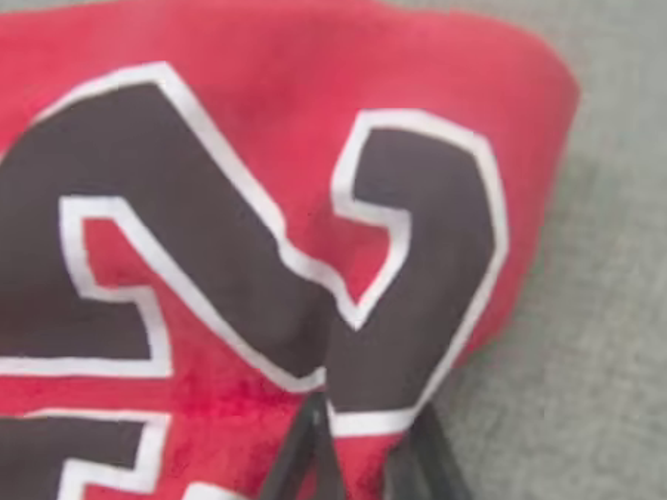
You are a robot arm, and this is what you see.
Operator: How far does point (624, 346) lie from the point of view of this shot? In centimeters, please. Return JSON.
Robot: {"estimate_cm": 9.8}
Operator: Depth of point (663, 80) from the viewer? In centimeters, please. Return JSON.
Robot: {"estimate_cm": 12.8}
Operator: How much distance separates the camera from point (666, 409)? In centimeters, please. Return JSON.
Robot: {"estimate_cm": 9.1}
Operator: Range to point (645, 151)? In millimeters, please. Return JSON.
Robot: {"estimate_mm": 119}
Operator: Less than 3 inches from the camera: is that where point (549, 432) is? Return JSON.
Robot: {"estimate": false}
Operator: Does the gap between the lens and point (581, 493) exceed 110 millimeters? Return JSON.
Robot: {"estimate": false}
